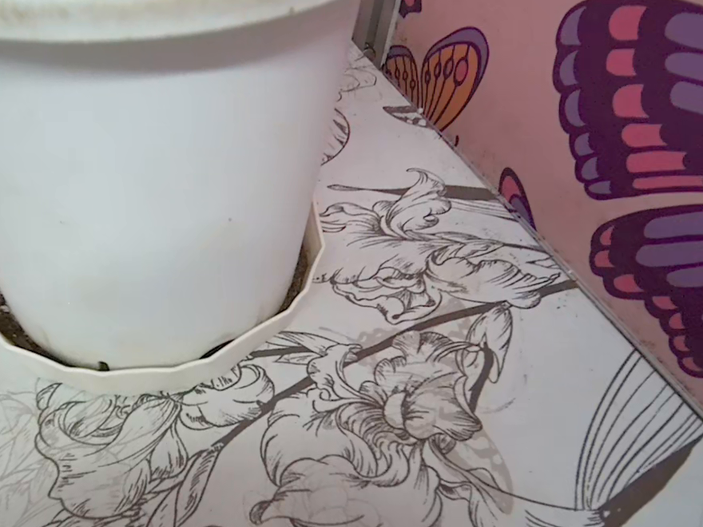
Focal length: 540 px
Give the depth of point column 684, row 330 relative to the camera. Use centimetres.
30.7 cm or so.
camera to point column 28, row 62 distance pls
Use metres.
Roughly 0.104 m.
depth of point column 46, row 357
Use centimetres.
Roughly 19.2 cm from the viewpoint.
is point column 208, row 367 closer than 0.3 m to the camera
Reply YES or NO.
YES.
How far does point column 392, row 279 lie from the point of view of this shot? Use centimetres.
The depth is 27.2 cm.
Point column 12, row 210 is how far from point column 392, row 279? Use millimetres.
That's roughly 177 mm.
